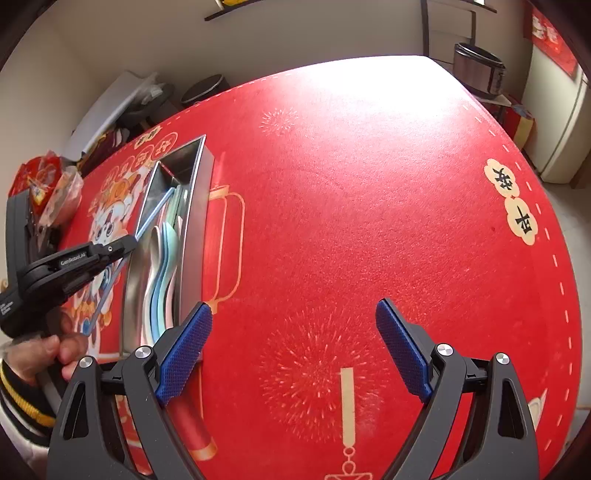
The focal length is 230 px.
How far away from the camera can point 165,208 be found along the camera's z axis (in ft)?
0.933

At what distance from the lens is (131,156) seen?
1.436ft

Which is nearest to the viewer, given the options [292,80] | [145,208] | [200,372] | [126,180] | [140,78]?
[200,372]

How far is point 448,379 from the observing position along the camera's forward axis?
2.08 inches

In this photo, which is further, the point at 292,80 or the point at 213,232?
the point at 292,80

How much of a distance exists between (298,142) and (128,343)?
1.011 ft

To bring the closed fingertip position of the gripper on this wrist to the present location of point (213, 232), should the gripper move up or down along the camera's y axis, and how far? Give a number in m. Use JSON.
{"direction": "up", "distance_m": 0.051}

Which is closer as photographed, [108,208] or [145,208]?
[145,208]

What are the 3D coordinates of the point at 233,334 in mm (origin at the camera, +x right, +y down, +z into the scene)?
(-52, 80, 190)

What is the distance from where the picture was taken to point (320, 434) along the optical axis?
13.4 centimetres

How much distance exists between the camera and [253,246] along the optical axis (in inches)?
8.73

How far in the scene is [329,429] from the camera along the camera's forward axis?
13.4cm

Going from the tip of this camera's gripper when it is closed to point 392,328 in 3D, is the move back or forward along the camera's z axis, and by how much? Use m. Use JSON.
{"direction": "back", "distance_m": 0.038}

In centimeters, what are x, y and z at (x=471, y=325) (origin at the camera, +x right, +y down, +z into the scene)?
(14.7, 6.5, 13.4)

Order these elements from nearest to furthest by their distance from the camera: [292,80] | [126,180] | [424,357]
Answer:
[424,357], [292,80], [126,180]

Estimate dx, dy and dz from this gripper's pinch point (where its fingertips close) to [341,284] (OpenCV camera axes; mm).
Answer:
(40, -4, 54)

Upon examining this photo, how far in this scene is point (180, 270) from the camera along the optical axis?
0.184 meters

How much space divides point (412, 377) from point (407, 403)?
0.101 m

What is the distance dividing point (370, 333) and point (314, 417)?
0.082 meters

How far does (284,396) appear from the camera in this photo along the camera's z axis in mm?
156

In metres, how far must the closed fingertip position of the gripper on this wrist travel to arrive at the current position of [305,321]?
0.057

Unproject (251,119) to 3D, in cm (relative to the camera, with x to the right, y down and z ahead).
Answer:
(-6.4, -20.4, 32.4)

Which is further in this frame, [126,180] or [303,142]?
[126,180]

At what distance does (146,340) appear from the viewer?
0.187 metres

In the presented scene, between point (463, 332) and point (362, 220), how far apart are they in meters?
0.135

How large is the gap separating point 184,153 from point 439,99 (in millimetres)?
396

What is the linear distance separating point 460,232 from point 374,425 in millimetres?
180
